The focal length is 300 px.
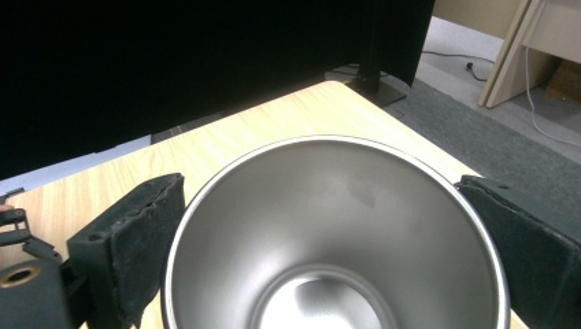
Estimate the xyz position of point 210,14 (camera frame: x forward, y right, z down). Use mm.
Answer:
(856, -230, -433)

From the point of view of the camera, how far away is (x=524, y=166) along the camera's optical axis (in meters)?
1.21

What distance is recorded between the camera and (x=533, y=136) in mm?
1325

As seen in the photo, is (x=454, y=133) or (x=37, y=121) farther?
(x=454, y=133)

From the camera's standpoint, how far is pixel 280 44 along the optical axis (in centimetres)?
107.1

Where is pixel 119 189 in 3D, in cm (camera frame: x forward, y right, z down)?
(39.4, -22.6, 3.4)

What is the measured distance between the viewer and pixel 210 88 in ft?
3.25

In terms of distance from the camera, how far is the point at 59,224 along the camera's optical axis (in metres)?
0.36

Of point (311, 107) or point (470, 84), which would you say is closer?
point (311, 107)

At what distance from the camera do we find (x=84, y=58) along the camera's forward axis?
73.6 centimetres

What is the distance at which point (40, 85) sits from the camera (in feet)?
2.37

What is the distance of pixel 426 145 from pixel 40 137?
94.1 centimetres

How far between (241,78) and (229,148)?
0.68 meters

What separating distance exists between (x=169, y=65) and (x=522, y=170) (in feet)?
4.51

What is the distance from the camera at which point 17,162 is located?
2.632ft

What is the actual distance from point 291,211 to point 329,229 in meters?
0.01

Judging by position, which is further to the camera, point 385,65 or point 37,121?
point 385,65

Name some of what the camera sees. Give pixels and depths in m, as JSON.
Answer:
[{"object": "cup", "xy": [336, 240], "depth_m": 0.102}]
